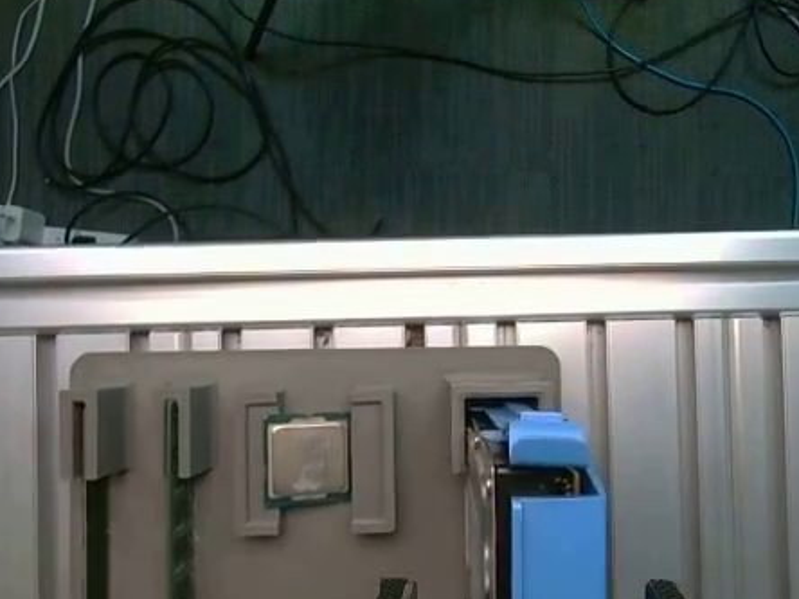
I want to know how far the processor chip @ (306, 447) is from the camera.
29.3 centimetres
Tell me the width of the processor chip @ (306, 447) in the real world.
3.3 centimetres
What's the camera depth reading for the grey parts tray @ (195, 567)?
29.8 centimetres
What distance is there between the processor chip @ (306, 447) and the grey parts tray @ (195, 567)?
7.1 centimetres
